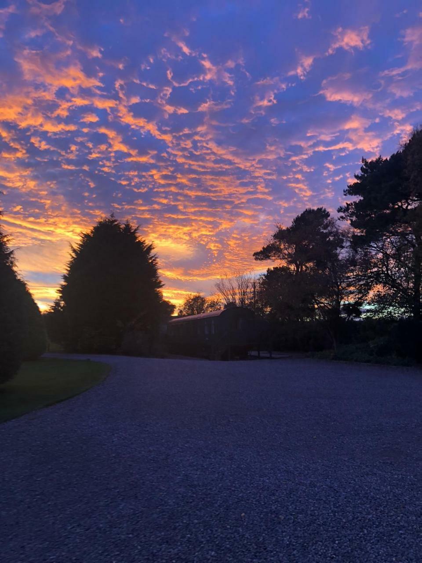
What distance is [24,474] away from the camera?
13.6ft

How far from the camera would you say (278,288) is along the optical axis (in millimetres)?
22781

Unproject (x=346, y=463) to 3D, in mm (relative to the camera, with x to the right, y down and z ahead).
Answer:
(1505, 2024, 4605)

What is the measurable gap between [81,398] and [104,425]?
2.34 meters

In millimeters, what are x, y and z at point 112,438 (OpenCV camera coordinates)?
(-1304, 2071, 5465)

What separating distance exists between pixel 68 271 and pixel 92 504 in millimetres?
24498

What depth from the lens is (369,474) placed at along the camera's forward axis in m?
4.24

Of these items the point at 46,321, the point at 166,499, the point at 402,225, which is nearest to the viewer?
the point at 166,499

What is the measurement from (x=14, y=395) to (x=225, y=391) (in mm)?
4500

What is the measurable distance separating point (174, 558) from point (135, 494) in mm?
1120

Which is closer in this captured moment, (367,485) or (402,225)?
(367,485)

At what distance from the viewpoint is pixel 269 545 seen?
2812mm

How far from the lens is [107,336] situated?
24.5 m

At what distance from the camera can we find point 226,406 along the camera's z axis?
7789 mm

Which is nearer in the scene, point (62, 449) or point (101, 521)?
point (101, 521)

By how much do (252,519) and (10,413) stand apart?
17.0 feet

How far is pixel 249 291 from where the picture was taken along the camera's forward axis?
150ft

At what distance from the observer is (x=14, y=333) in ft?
28.7

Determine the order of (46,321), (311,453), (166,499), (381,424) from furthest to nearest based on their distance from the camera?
(46,321) > (381,424) > (311,453) > (166,499)

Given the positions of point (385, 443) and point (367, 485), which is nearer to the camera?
point (367, 485)

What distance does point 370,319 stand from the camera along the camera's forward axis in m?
19.1

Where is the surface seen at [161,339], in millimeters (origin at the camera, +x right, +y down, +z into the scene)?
(-3541, 4139, 29609)

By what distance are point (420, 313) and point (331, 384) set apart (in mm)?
7782
